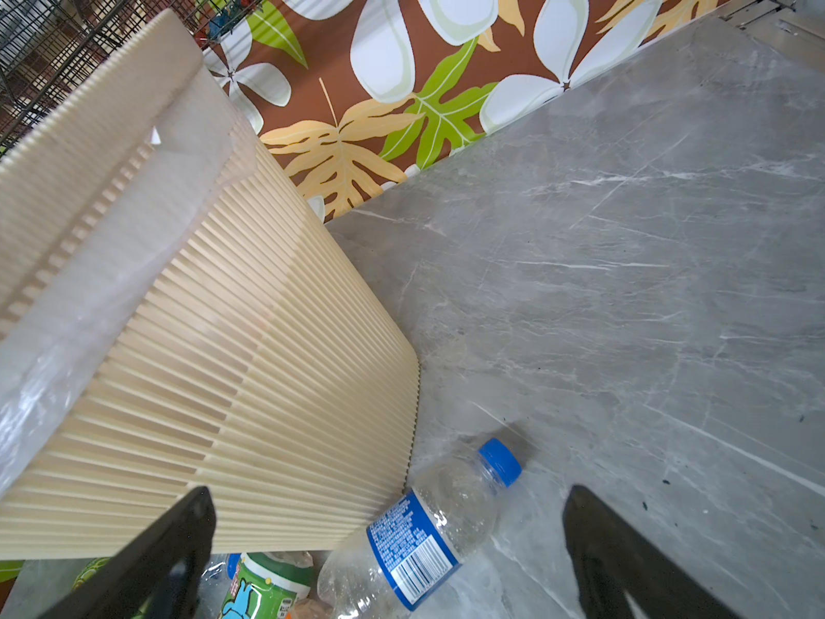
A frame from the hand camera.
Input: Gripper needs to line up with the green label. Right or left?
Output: left
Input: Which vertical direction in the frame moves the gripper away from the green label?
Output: up
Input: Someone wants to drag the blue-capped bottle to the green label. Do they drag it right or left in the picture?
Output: left
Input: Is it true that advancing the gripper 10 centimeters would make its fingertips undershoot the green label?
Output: no
